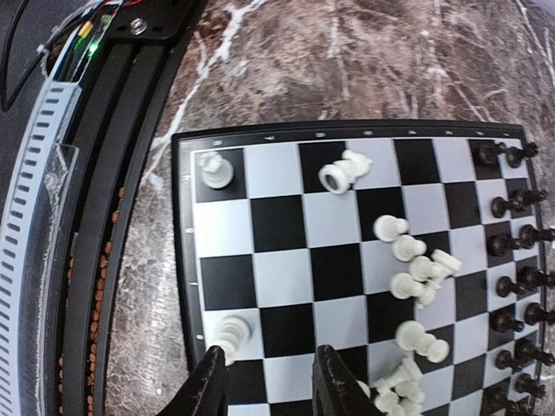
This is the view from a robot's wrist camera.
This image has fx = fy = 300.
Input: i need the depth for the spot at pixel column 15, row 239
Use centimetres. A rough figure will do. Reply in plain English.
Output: The spot at pixel column 15, row 239 appears at a camera distance of 18 centimetres.
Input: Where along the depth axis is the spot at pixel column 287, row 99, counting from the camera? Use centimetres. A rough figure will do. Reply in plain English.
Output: The range from the camera to the spot at pixel column 287, row 99 is 20 centimetres.
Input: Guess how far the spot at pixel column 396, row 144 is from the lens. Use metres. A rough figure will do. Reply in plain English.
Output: The distance from the camera to the spot at pixel column 396, row 144 is 0.18 metres.
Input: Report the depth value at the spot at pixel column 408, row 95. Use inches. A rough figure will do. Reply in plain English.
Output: The z-distance from the camera to the spot at pixel column 408, row 95 is 8 inches.
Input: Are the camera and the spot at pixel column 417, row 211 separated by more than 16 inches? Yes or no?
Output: No.
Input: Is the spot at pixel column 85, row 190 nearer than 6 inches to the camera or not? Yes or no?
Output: No.
